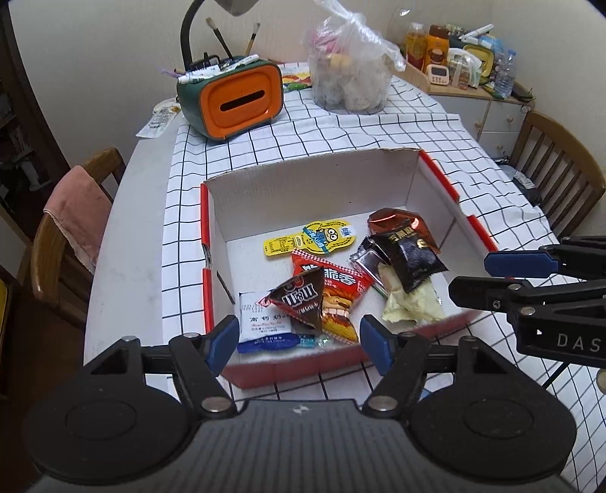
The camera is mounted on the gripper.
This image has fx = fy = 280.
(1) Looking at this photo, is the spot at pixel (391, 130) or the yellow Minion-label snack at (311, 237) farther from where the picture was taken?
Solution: the spot at pixel (391, 130)
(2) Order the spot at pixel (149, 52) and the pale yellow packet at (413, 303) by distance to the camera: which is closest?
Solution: the pale yellow packet at (413, 303)
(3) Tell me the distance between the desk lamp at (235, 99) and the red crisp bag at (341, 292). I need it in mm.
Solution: 425 mm
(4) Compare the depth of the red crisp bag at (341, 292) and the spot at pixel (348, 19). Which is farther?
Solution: the spot at pixel (348, 19)
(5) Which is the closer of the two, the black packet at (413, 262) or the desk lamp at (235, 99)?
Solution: the black packet
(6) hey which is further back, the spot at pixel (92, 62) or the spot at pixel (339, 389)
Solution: the spot at pixel (92, 62)
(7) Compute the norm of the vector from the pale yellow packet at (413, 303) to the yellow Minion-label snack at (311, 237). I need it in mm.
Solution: 161 mm
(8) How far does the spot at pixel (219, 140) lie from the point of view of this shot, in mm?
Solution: 537 mm
